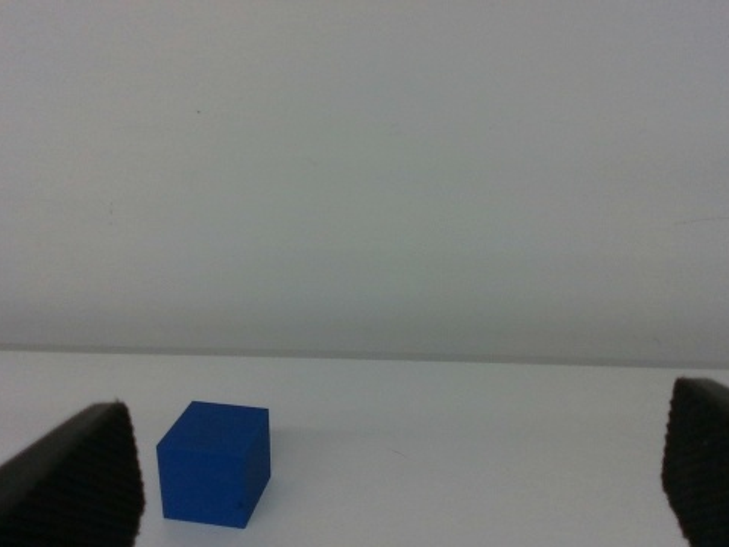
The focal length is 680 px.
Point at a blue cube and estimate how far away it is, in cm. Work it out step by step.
Pixel: (213, 448)
Edges: (158, 458), (269, 470)
Size in the image = sqrt((269 - 158)^2 + (470 - 458)^2) = 112 px
Real size ≈ 6.9 cm
Distance from the camera = focal length * real size / size in the image = 680 * 6.9 / 112 = 41.9 cm
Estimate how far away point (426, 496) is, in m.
0.437
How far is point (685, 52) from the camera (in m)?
0.553
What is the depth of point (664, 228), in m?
0.608
